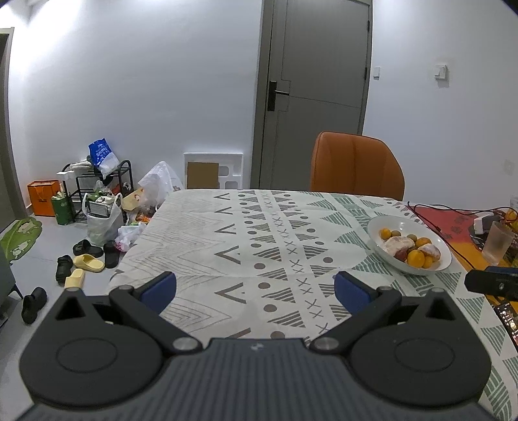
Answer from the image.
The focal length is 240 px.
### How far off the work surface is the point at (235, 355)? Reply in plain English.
It's 19.5 centimeters up.

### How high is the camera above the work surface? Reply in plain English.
It's 25.4 centimeters up.

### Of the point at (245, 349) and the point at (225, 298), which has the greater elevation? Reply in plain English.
The point at (245, 349) is higher.

